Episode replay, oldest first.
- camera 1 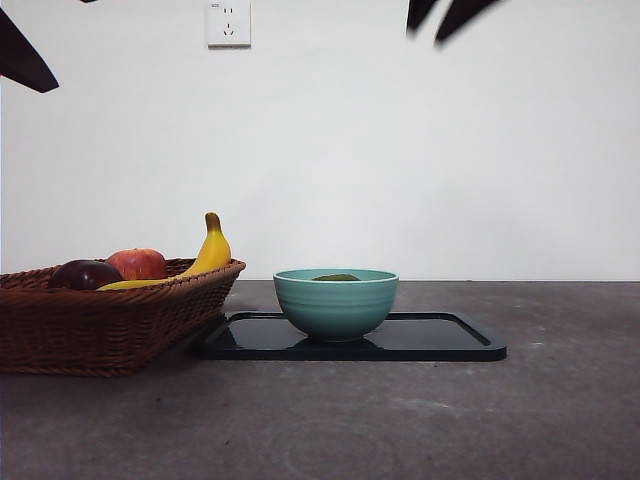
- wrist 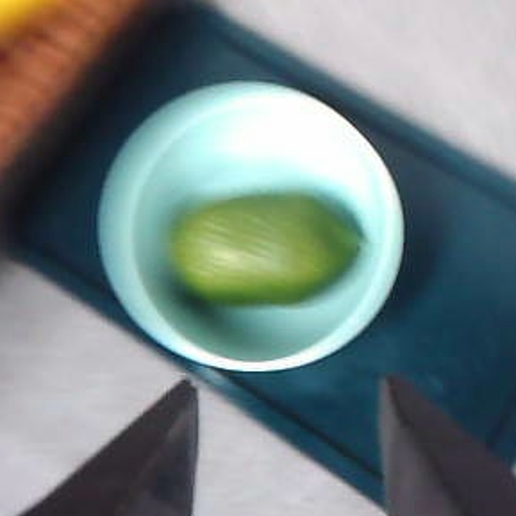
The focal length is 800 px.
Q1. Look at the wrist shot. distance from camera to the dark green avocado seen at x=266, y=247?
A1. About 338 mm

